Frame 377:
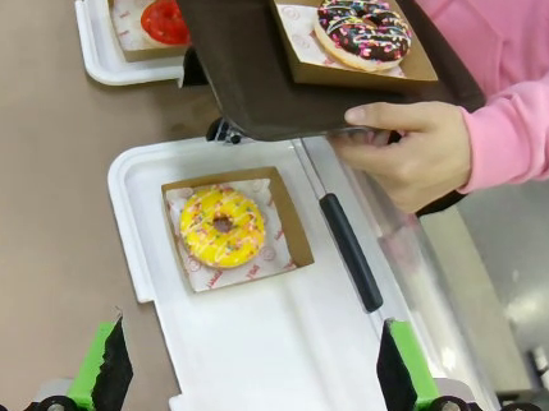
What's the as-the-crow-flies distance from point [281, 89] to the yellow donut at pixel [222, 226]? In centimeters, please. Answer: About 17.8 cm.
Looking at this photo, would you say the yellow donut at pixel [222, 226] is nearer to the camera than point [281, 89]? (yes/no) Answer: No.
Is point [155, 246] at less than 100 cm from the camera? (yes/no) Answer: Yes.
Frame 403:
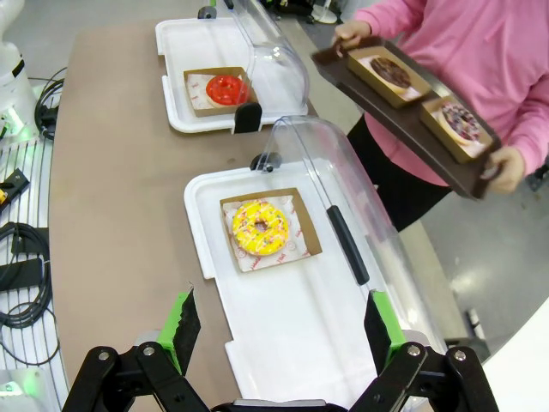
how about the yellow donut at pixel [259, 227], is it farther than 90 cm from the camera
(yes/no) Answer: No.
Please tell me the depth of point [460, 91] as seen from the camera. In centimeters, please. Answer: About 51.3 cm.
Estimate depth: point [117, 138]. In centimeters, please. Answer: About 54.9 cm.
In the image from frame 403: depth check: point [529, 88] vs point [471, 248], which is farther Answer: Point [471, 248].
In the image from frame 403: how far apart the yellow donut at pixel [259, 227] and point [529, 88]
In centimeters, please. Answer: About 57.5 cm.
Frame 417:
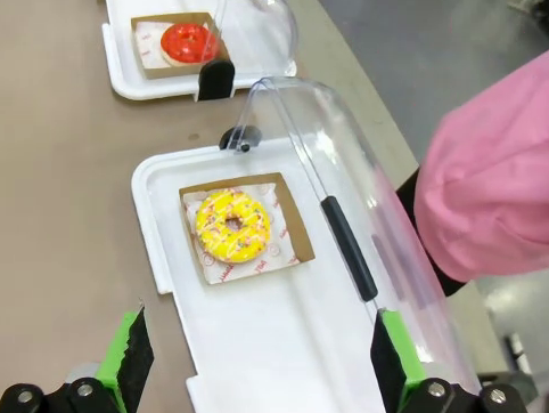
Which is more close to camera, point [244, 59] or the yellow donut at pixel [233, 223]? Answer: The yellow donut at pixel [233, 223].
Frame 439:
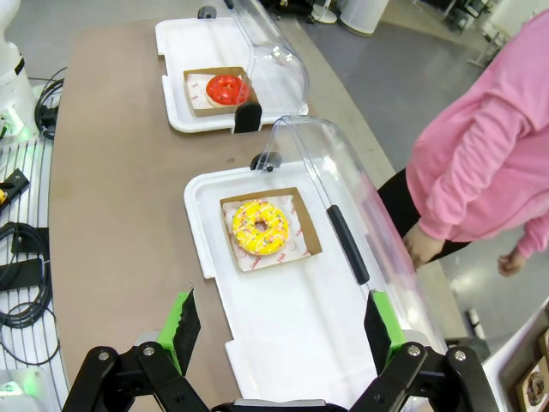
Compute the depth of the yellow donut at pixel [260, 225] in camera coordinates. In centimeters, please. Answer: About 49.9 cm.
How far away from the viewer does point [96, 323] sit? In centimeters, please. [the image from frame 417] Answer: About 42.6 cm.
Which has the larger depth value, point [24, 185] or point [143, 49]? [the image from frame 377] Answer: Point [143, 49].
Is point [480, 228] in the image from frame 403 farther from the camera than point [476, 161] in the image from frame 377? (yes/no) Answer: Yes.
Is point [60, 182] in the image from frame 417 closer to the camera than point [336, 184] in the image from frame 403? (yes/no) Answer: No.
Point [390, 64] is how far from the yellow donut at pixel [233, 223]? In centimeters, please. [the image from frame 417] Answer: About 220.7 cm.
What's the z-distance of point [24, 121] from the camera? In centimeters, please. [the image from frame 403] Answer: About 63.0 cm.
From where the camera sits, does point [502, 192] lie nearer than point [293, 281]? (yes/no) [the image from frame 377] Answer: No.
